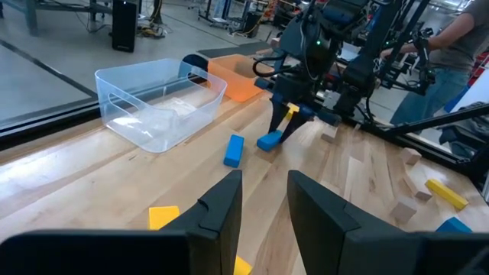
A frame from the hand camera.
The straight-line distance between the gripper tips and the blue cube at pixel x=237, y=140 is 33.5 cm.
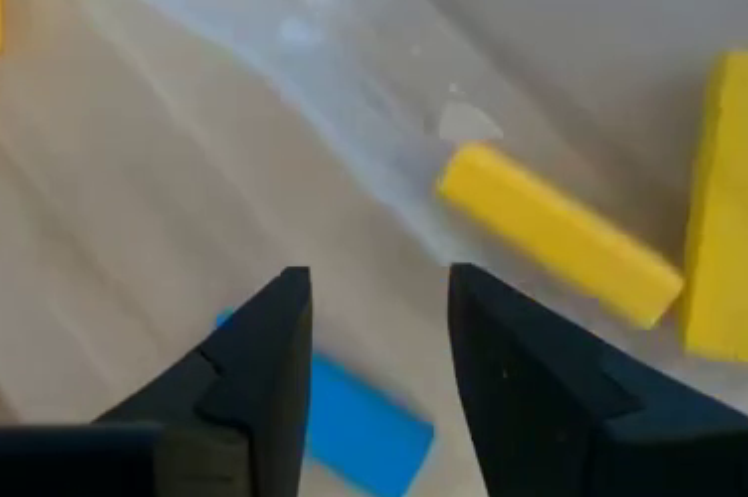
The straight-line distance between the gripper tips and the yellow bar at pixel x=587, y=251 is 6.9 cm.
